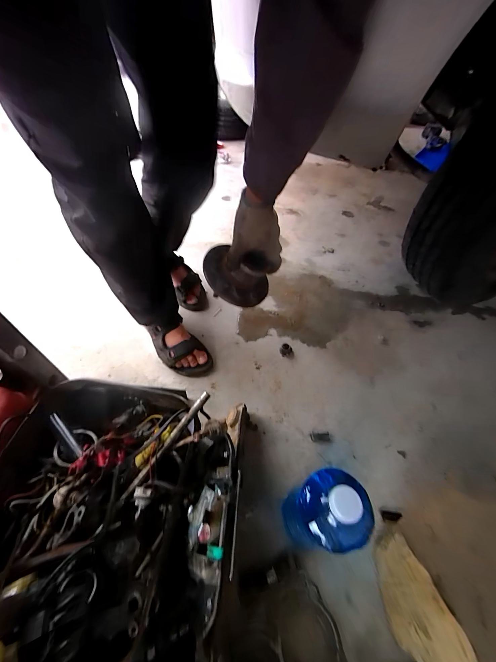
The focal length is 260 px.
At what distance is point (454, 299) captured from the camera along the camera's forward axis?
35.82 inches

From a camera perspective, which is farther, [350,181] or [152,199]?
[350,181]

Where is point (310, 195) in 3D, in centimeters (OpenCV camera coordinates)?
(31.8, -68.7, 132.6)

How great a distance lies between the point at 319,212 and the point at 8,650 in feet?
5.036

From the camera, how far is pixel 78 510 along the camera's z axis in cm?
37.8

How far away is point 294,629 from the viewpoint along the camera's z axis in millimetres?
435

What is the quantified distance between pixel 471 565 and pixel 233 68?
3.145ft

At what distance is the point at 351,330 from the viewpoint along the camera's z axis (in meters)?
0.845

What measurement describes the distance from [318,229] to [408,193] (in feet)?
1.965

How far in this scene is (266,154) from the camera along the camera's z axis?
372mm

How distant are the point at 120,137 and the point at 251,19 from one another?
0.380 meters

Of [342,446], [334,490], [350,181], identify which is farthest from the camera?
[350,181]

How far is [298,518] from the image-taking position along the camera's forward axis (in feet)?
1.713

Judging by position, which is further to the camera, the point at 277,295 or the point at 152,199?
the point at 277,295

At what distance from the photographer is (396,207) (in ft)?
4.611

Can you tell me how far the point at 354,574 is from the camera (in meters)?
0.482

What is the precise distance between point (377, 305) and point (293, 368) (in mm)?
409

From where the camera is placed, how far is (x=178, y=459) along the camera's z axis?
1.684 ft

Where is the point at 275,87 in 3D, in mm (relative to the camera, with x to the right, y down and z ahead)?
(33, -293, 315)

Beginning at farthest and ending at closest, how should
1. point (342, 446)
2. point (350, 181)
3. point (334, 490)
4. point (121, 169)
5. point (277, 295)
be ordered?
point (350, 181) → point (277, 295) → point (342, 446) → point (121, 169) → point (334, 490)

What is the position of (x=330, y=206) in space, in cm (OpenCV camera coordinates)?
(44.1, -66.8, 139.5)

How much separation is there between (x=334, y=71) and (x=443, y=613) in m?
0.693

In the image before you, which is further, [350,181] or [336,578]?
[350,181]
